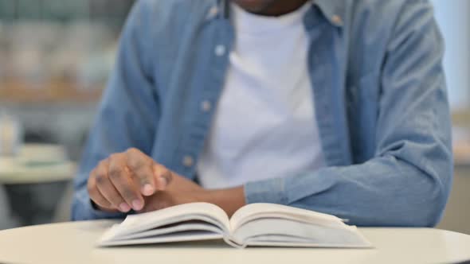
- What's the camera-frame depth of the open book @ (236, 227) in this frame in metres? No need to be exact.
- 1.3 m
